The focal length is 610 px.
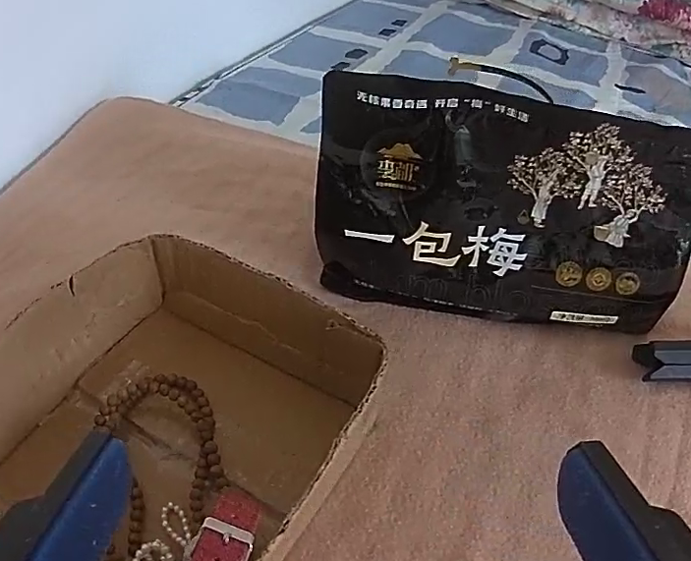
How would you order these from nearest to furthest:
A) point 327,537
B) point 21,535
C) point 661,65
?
point 21,535 → point 327,537 → point 661,65

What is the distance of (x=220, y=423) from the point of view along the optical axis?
0.314 m

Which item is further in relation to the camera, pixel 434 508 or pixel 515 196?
pixel 515 196

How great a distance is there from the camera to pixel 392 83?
1.047ft

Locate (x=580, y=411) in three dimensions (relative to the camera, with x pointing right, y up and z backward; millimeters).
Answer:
(140, -78, -337)

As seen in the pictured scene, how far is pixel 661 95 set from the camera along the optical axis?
0.734 m

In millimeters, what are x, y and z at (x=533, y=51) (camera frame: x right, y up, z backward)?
(271, 328, -797)

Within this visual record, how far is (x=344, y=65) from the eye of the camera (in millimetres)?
727

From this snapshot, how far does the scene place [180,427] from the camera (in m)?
0.308

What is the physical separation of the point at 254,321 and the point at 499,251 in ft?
0.503

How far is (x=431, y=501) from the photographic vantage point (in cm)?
29.3

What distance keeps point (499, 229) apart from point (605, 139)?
0.086 m

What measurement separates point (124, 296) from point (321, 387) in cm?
12.9

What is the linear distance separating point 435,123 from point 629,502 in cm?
27.1

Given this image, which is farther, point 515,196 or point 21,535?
point 515,196

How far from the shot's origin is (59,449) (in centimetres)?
29.5

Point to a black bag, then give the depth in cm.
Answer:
[516, 209], 34.9 cm

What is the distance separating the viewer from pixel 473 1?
948 mm
